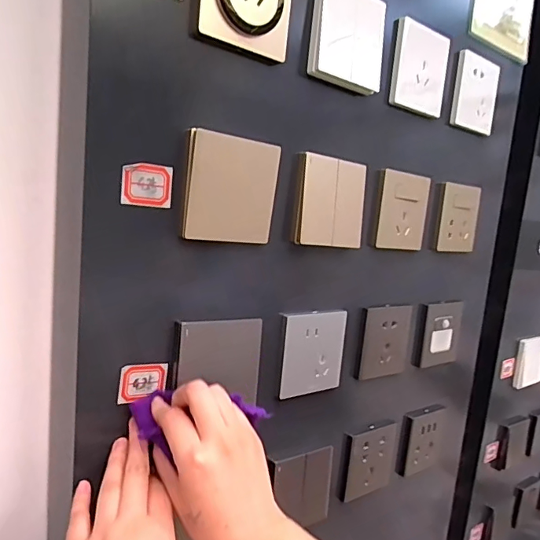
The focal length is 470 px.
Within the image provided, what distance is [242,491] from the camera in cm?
32.9

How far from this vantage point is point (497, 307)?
74.6 centimetres

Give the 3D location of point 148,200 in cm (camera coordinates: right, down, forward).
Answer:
(-9.2, -5.3, 36.1)

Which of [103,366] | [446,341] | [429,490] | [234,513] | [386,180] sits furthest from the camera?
[429,490]

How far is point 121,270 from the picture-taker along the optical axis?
360mm

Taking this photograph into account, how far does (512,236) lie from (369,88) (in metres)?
0.398

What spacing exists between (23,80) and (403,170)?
383mm

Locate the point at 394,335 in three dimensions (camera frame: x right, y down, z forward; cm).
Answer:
(14.9, 7.9, 57.3)

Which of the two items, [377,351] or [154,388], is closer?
[154,388]

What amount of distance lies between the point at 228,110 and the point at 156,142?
69 millimetres

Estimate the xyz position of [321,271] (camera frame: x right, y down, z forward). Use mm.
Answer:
(52, 2, 487)

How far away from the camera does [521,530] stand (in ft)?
4.312

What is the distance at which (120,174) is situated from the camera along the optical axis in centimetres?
34.5

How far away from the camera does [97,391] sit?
1.179 feet

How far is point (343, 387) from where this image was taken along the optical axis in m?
0.537

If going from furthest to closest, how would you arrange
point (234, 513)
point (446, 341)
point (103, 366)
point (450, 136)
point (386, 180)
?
point (446, 341)
point (450, 136)
point (386, 180)
point (103, 366)
point (234, 513)

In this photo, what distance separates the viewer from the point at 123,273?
36.2cm

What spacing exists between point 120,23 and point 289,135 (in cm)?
17.3

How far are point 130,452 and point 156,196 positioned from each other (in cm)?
19.7

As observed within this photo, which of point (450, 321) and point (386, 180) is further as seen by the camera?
point (450, 321)

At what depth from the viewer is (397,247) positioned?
1.808 feet

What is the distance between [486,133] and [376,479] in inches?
18.02

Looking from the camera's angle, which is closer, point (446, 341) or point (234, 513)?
point (234, 513)
